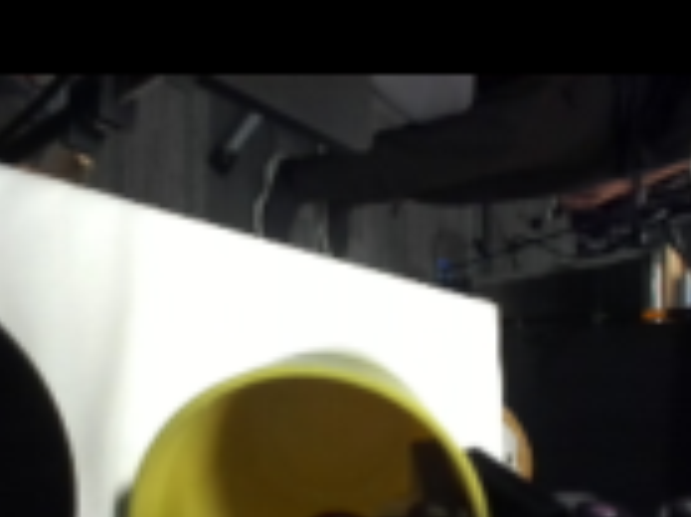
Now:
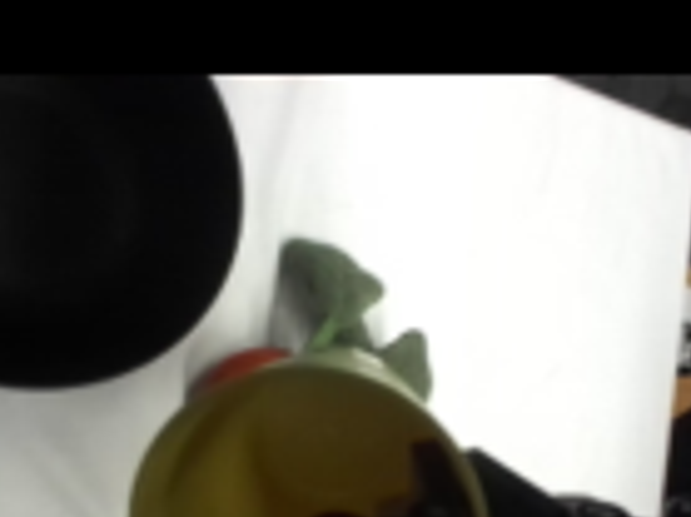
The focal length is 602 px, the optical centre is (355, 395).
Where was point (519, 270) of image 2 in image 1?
hidden
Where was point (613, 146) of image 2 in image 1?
[435, 320]
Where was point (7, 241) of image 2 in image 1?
out of view
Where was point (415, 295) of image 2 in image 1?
hidden
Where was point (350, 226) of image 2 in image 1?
hidden
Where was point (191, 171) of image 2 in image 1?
out of view
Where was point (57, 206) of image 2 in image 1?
out of view
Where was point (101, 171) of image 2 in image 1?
out of view
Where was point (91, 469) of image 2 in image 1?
out of view
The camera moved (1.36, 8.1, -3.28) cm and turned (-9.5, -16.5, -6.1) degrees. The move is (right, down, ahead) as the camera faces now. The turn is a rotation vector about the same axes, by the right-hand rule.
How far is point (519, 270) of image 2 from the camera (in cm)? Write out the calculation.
Match in image 1: hidden, so can't triangulate
Depth by eye ~ 49.5 cm
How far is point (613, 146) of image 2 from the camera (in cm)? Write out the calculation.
Match in image 1: (435, 320)
Lens distortion: small
With the camera's turn undone = (435, 320) rotated by (9.5, 16.5, 6.1) degrees = (645, 224)
Disparity in y = 224 - 146 = 78 px
Pixels from centre = 224 - 395 = -171 px
Depth = (focal length * move down - pixels from centre * move ahead) / disparity = (602 * 8.1 - (-171) * (-3.28)) / 78 = (4876.2 - 560.88) / 78 = 4315.32 / 78 = 55.3 cm
